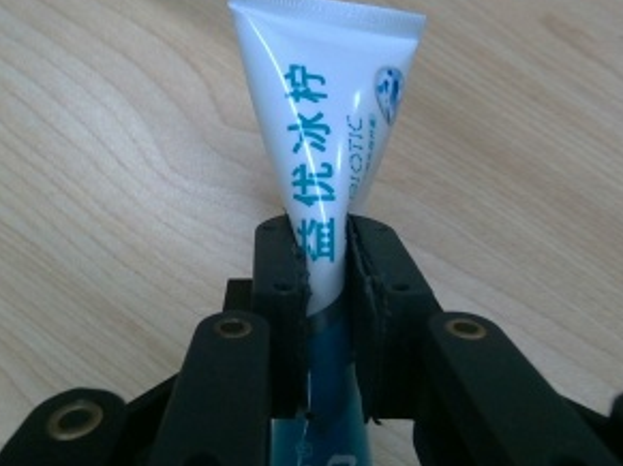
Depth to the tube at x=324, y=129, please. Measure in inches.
Depth: 3.1 inches.
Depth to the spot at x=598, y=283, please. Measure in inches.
Depth: 6.2 inches.
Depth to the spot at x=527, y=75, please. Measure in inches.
Depth: 6.8 inches.
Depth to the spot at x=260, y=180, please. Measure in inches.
Depth: 6.2 inches.
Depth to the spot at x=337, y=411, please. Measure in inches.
Depth: 3.3 inches.
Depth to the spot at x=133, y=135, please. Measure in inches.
Depth: 6.2 inches.
